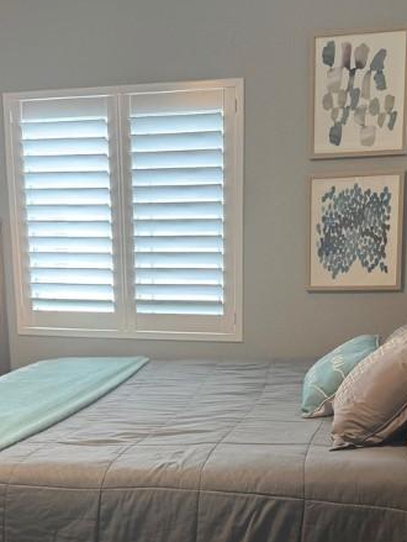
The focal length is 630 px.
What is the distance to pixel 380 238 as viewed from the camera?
9.43 feet

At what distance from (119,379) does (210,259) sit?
80 centimetres

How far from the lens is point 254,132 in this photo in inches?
117

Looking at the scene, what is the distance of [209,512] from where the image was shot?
54.3 inches

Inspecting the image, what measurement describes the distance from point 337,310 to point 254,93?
1.07 m

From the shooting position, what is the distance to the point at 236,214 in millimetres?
3004

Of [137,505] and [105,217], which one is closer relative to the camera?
[137,505]

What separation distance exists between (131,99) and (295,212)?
0.95 meters

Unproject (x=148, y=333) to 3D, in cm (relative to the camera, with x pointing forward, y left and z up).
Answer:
(316, 28, -32)

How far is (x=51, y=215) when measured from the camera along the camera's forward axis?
10.6ft

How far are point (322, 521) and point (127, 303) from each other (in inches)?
78.5

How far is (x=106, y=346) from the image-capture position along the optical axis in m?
3.24

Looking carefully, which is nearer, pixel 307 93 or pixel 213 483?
pixel 213 483

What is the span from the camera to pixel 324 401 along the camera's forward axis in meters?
1.92

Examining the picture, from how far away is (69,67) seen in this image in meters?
3.17

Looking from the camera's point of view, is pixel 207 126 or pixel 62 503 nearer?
pixel 62 503

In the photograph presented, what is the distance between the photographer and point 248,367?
273cm

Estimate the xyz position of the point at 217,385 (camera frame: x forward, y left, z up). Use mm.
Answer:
(2422, -56, -450)

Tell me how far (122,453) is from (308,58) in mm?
2043

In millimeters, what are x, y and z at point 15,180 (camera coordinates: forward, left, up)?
(3258, 960, 452)

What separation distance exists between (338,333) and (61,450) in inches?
66.0
